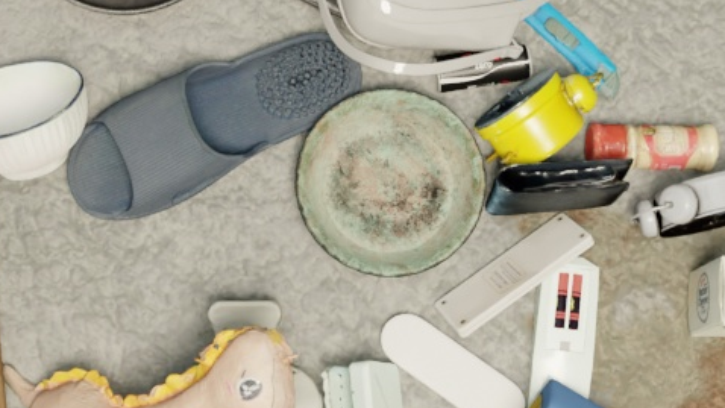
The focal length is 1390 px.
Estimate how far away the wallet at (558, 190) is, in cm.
114.4
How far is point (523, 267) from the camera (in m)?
1.147
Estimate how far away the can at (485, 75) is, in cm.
118.4
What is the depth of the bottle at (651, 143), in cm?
117.6
